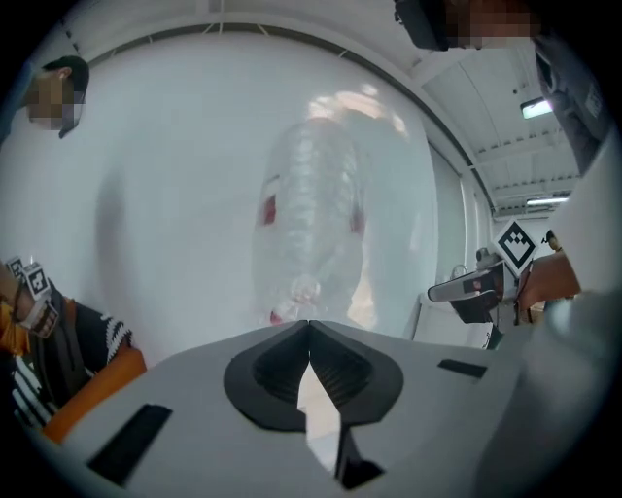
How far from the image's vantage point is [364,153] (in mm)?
699

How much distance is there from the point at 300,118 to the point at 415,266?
1081 millimetres

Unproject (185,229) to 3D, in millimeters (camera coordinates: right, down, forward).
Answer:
(-463, -73, 444)

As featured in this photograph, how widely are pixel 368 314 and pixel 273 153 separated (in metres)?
0.895

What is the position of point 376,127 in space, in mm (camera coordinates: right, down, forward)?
(431, -785, 743)

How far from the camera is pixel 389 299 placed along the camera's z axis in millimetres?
749

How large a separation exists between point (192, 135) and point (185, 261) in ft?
1.742

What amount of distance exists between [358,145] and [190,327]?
1.171 m

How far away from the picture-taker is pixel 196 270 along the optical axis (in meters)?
0.462

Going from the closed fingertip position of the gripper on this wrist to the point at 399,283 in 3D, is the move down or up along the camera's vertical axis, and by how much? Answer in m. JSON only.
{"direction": "down", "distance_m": 0.154}

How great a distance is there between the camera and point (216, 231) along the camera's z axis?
0.486 metres

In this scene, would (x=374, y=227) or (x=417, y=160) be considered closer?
(x=374, y=227)

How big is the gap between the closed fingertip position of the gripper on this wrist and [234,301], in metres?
0.516

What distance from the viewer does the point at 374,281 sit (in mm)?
708

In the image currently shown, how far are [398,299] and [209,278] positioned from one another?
977 mm

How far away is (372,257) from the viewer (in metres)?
0.703

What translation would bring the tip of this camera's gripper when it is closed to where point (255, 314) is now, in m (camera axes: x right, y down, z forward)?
(-0.224, 0.206, 0.417)

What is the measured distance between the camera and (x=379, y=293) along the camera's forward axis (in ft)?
2.369

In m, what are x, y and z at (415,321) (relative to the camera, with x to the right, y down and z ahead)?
(0.755, 0.523, 0.855)

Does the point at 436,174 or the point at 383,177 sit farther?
the point at 436,174

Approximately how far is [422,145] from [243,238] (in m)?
1.551

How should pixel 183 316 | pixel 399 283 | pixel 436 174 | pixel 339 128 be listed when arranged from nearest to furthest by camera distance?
pixel 183 316 < pixel 339 128 < pixel 399 283 < pixel 436 174

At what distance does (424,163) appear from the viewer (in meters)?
0.913

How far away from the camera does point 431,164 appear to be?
0.955 metres

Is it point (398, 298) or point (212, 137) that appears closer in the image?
point (212, 137)

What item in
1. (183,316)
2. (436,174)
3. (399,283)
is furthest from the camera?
(436,174)

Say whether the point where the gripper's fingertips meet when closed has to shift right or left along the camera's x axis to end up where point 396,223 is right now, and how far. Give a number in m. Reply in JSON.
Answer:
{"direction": "right", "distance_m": 0.484}
